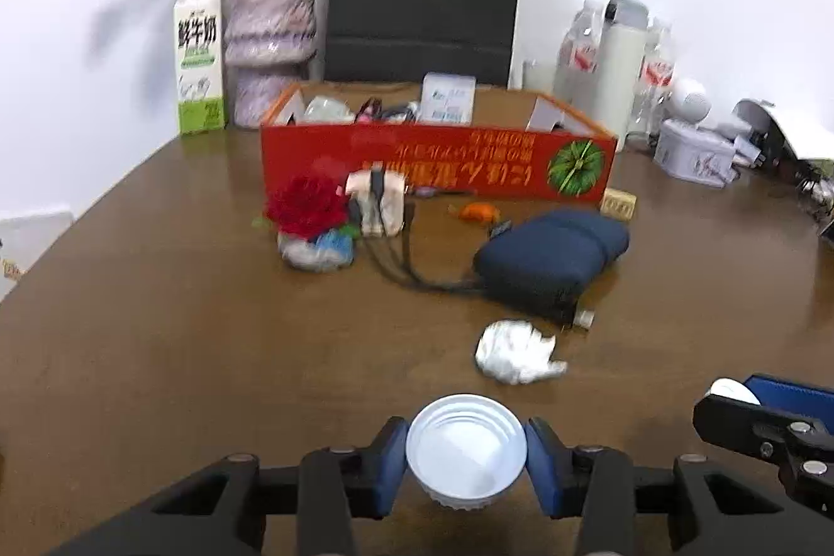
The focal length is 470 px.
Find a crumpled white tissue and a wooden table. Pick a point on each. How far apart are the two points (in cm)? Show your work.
Crumpled white tissue: at (516, 350), depth ≈ 23.3 cm
Wooden table: at (157, 345), depth ≈ 22.9 cm
Gap in the image plane ≈ 20.4 cm
Depth gap = 23.3 - 22.9 = 0.4 cm
Straight-line distance = √(gap in the image plane² + depth gap²) = √(20.4² + 0.4²) = 20.4 cm
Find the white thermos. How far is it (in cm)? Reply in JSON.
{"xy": [620, 64], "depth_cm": 56.7}
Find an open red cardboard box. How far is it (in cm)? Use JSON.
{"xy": [438, 161], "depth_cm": 39.8}
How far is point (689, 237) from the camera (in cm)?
42.2
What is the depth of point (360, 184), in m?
0.329
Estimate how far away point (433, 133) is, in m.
0.379
